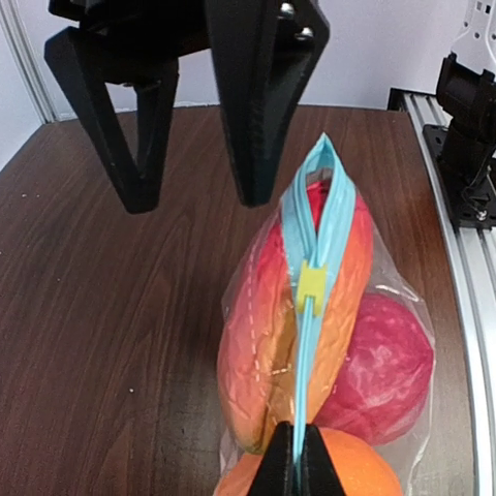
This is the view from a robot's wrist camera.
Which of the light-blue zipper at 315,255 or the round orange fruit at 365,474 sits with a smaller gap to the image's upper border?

the light-blue zipper

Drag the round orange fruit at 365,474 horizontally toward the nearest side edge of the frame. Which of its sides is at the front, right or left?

right

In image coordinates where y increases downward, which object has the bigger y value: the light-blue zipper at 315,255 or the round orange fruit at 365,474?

the round orange fruit

